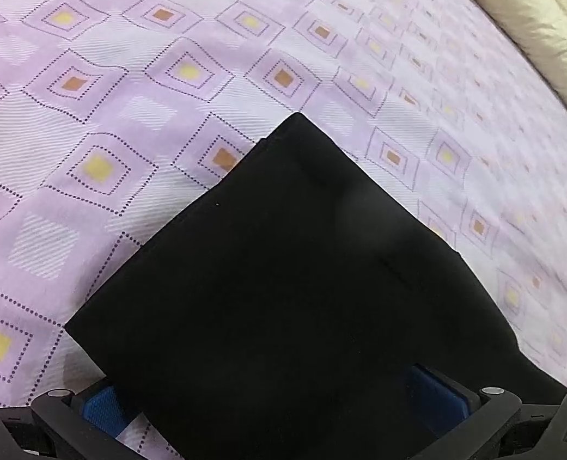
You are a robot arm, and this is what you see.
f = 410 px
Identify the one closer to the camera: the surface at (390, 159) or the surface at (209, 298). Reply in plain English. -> Comparing the surface at (390, 159) and the surface at (209, 298), the smaller distance from the camera belongs to the surface at (209, 298).
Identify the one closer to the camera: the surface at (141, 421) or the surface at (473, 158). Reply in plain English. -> Comparing the surface at (141, 421) and the surface at (473, 158), the smaller distance from the camera belongs to the surface at (141, 421).
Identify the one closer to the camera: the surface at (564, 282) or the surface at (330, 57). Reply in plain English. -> Comparing the surface at (564, 282) and the surface at (330, 57), the smaller distance from the camera belongs to the surface at (330, 57).
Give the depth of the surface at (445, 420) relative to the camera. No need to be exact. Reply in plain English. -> The photo places the surface at (445, 420) at a depth of 4 in.
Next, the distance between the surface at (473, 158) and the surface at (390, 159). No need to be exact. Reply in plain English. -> A string stretched from the surface at (473, 158) to the surface at (390, 159) would measure 5 in.
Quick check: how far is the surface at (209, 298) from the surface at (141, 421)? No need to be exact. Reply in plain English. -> Going straight from the surface at (209, 298) to the surface at (141, 421) covers 2 in.
